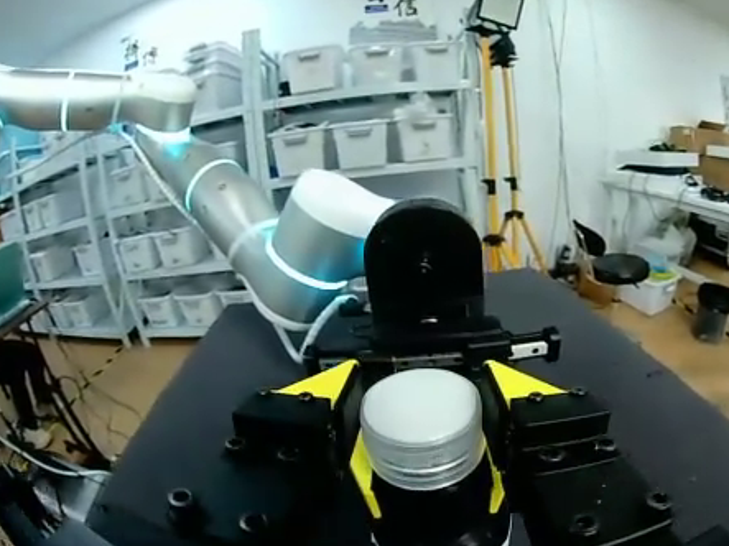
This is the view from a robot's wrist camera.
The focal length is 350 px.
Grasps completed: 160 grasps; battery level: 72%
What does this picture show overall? It shows a workroom seen from above a gripper with yellow-edged fingers around a pale round lid, with a grey robot arm, a dark table and shelves of white bins beyond.
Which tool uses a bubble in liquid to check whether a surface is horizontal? A spirit level does that.
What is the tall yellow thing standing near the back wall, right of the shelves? It is a tripod stand.
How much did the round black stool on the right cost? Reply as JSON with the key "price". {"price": "can't tell from the photo"}
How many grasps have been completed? 160 grasps have been completed.
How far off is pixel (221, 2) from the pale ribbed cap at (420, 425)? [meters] around 2.79 m
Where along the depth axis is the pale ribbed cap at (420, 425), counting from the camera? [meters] around 0.09 m
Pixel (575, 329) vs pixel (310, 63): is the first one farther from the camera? no
